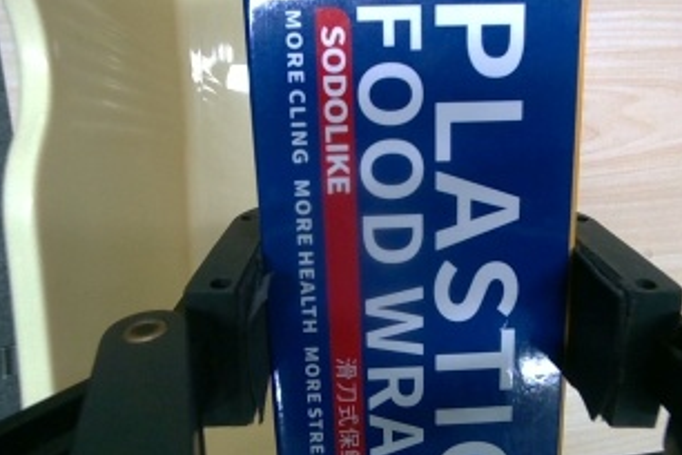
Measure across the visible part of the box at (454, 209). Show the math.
Real size: about 5.2 cm
Opposite edges: (261, 209), (571, 209)
Size in the image = 571 - 261 = 310 px
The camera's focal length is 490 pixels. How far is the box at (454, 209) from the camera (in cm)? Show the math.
Distance from the camera = focal length * real size / size in the image = 490 * 5.2 / 310 = 8.2 cm
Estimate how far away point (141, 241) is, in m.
0.23
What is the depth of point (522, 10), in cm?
7.5
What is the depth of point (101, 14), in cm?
20.0
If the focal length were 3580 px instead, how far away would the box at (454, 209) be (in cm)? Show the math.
Distance from the camera = focal length * real size / size in the image = 3580 * 5.2 / 310 = 60.1 cm
